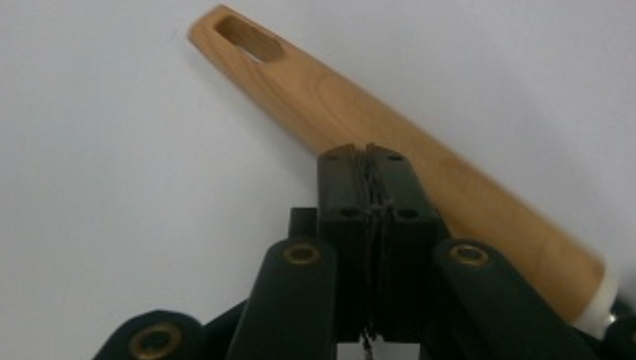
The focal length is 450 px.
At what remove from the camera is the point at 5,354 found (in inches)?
4.15

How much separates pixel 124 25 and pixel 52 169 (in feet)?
0.16

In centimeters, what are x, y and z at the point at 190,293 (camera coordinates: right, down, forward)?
(-3.2, 2.8, 11.1)

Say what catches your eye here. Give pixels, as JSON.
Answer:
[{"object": "wooden utensil handle", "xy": [332, 103]}]

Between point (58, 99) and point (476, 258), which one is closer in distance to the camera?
point (476, 258)

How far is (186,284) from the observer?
0.367 feet

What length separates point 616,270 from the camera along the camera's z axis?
114 millimetres

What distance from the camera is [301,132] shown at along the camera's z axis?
0.353 feet

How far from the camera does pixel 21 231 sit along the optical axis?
4.50 inches

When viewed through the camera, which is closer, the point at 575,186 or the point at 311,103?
the point at 311,103

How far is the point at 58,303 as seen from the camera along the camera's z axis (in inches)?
4.30

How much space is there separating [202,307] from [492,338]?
0.243 feet

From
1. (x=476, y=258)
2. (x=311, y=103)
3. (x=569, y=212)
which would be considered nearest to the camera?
(x=476, y=258)

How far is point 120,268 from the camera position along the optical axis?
0.368 ft

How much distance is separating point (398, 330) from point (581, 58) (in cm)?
10.8

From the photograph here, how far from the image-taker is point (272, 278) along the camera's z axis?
6.7 centimetres

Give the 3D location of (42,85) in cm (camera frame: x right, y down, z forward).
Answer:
(-8.0, -2.7, 12.7)
